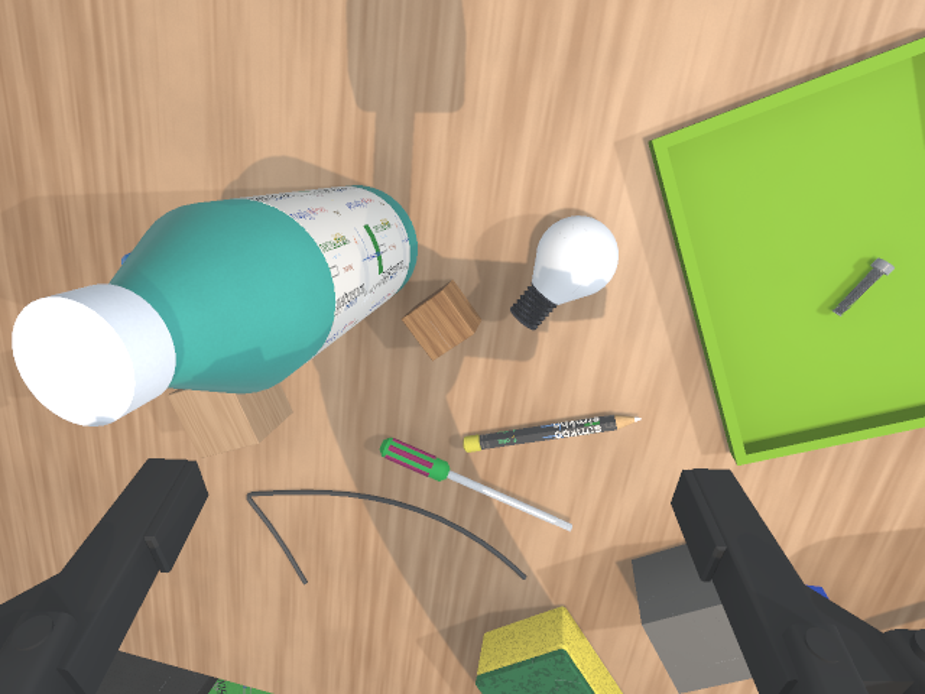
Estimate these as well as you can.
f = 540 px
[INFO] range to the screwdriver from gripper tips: 204 millimetres
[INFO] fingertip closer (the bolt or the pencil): the pencil
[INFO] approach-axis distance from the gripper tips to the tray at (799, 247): 154 millimetres
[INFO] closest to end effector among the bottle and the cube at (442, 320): the bottle
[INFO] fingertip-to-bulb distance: 148 millimetres
